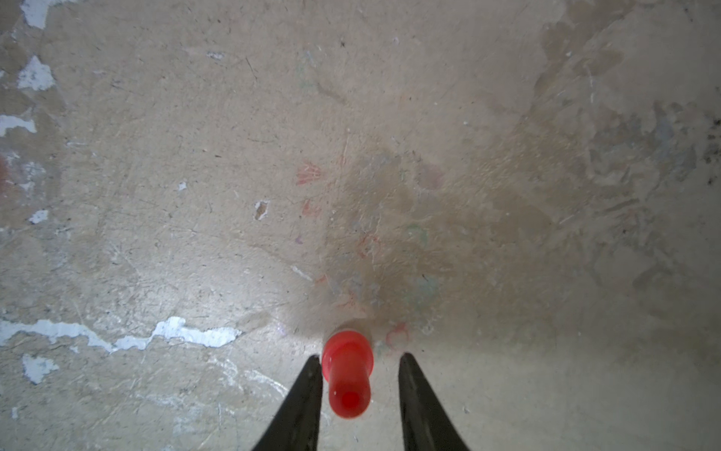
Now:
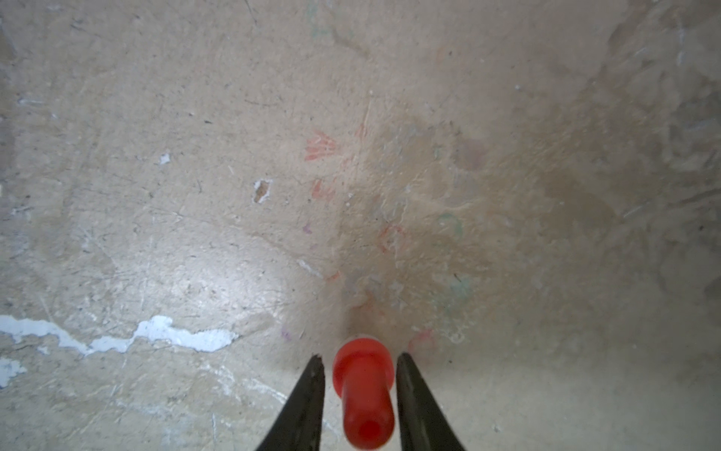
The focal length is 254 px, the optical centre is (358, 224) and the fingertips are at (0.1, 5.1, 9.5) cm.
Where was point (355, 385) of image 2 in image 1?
[340, 369]
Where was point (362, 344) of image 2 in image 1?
[347, 336]
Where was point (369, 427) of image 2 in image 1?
[350, 399]
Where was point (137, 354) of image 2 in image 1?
[154, 351]
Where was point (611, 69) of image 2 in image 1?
[539, 107]
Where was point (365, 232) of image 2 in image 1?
[346, 241]
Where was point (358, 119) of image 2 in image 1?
[338, 151]
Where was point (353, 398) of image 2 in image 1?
[338, 380]
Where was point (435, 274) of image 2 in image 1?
[406, 275]
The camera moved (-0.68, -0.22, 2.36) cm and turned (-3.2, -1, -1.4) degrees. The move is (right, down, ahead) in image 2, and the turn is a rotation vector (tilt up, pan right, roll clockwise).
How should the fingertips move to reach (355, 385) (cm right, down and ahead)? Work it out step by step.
In image 1: (340, 369)
Lens distortion: small
Corrected for the turn = (340, 369) rotated by (3.2, 1, 1.4) degrees = (342, 350)
Disparity in y = 350 - 385 = -35 px
Pixels from centre = 350 - 224 = 126 px
Depth = (focal length × move down - pixels from centre × move ahead) / disparity = (254 × (-0.22) - 126 × 2.36) / (-35) = (-55.88 - 297.36) / (-35) = -353.24 / (-35) = 10.1 cm
Right of the camera ≈ -0.1 cm
Down from the camera ≈ 6.0 cm
Offset = (right, down, depth) - fingertips = (-0.1, 6.0, 10.1) - (0.1, 5.1, 9.5) = (-0.2, 0.9, 0.6) cm
Would closing now pinch that exact spot? maybe
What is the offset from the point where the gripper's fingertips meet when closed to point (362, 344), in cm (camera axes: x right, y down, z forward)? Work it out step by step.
In image 1: (347, 336)
Lens distortion: small
Corrected for the turn = (347, 336) rotated by (3.2, 1, 1.4) degrees = (349, 319)
Disparity in y = 319 - 344 = -25 px
Pixels from centre = 319 - 224 = 95 px
Depth = (focal length × move down - pixels from centre × move ahead) / disparity = (254 × (-0.22) - 95 × 2.36) / (-25) = (-55.88 - 224.2) / (-25) = -280.08 / (-25) = 11.2 cm
Right of the camera ≈ 0.2 cm
Down from the camera ≈ 4.9 cm
Offset = (right, down, depth) - fingertips = (0.2, 4.9, 11.2) - (0.1, 5.1, 9.5) = (0.1, -0.2, 1.7) cm
Would closing now pinch that exact spot? no
